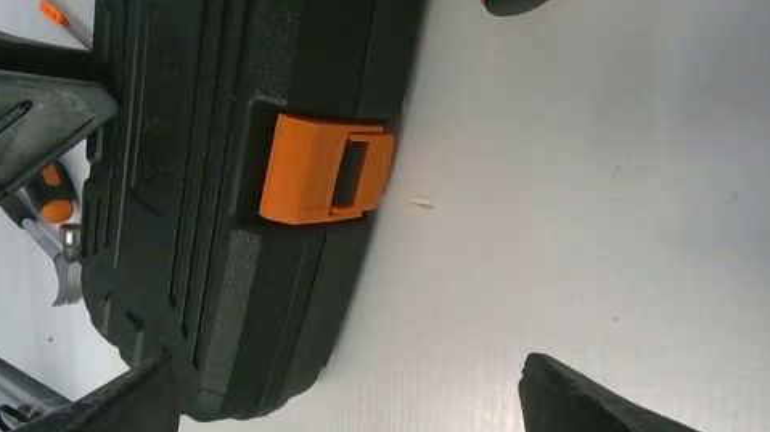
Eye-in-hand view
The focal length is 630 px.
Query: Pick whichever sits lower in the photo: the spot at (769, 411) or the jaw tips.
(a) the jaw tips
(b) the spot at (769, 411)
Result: b
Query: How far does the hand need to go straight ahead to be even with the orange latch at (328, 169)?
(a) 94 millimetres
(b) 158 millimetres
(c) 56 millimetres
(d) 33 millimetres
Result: a
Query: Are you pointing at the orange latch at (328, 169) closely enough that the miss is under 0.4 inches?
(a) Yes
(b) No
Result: b
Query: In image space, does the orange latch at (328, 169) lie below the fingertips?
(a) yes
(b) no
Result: b
